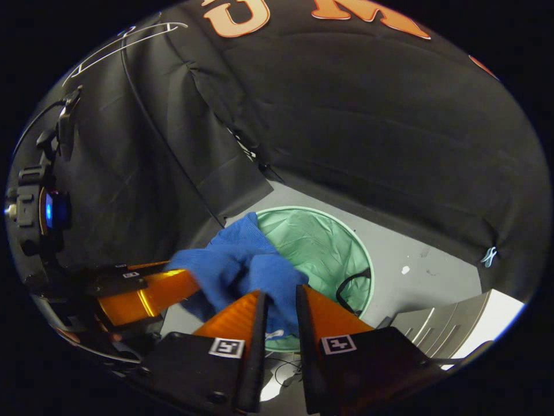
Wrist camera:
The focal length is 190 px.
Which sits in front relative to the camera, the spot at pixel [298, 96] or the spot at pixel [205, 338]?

The spot at pixel [205, 338]

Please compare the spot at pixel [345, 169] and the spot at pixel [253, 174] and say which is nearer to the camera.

The spot at pixel [345, 169]

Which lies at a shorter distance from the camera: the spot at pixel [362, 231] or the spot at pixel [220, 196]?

The spot at pixel [362, 231]

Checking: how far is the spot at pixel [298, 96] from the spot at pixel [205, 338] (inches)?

About 29.6 inches

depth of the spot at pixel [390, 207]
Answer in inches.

About 30.3 inches

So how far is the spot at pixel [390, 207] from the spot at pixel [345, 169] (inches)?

About 12.0 inches

